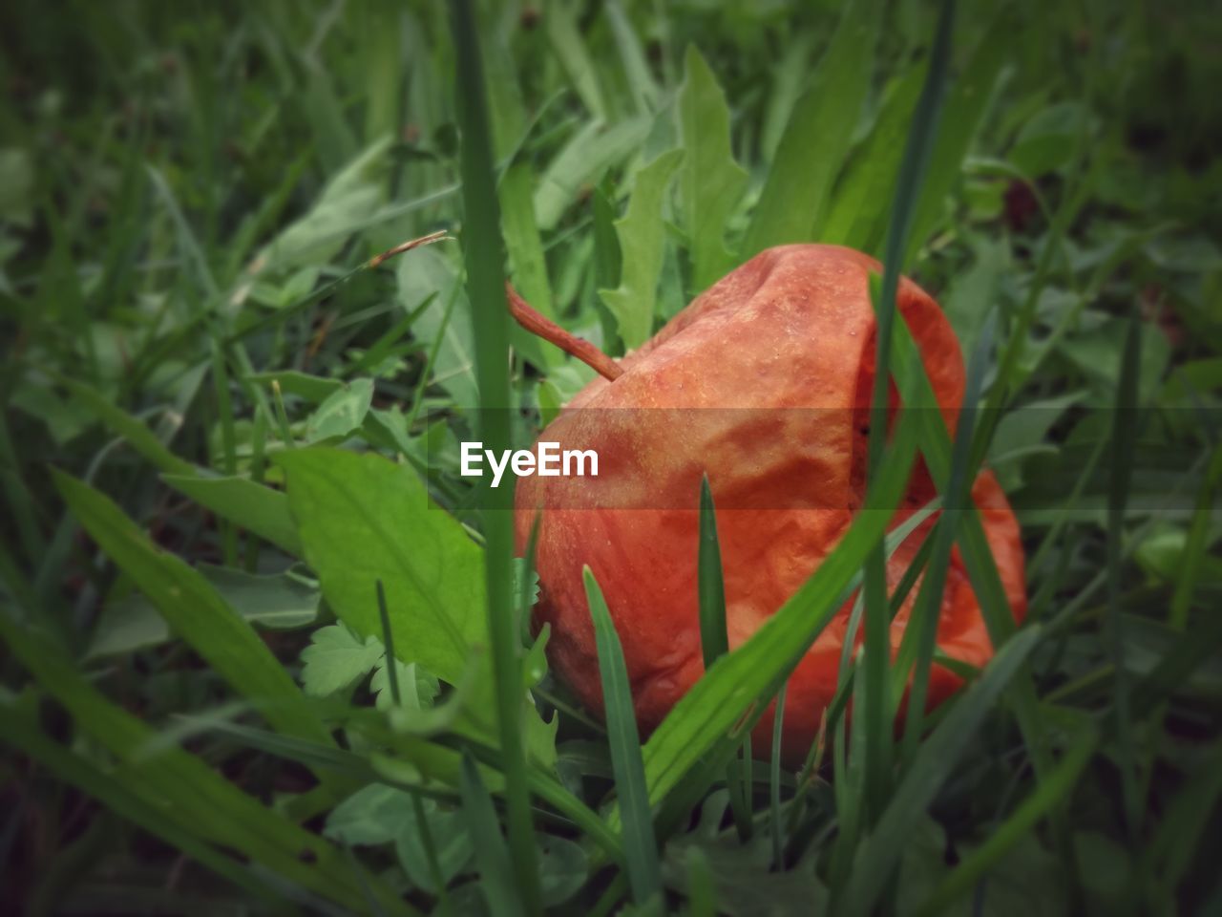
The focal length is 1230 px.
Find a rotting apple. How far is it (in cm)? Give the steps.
Pixel: (751, 472)
Endpoints: (568, 681), (913, 285)
Apparent size = √((913 - 568)² + (681 - 285)²) = 525 px
Physical size ≈ 6.9 cm
Depth = focal length · physical size / apparent size = 1230 · 6.9 / 525 = 16.2 cm
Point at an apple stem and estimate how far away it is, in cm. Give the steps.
Pixel: (561, 336)
Endpoints: (505, 293), (619, 376)
Apparent size = √((619 - 505)² + (376 - 293)²) = 141 px
Physical size ≈ 2.0 cm
Depth = focal length · physical size / apparent size = 1230 · 2.0 / 141 = 17.4 cm
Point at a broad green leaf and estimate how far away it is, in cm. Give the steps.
Pixel: (195, 612)
Endpoints: (57, 474), (324, 740)
Apparent size = √((324 - 57)² + (740 - 474)²) = 377 px
Physical size ≈ 4.5 cm
Depth = focal length · physical size / apparent size = 1230 · 4.5 / 377 = 14.7 cm
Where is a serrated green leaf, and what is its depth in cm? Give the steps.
Pixel: (705, 170)
Endpoints: (693, 46), (712, 283)
Apparent size = √((712 - 693)² + (283 - 46)²) = 238 px
Physical size ≈ 4.4 cm
Depth = focal length · physical size / apparent size = 1230 · 4.4 / 238 = 22.7 cm
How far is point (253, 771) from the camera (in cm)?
18.1
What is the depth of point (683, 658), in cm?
15.9
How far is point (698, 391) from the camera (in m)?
0.160
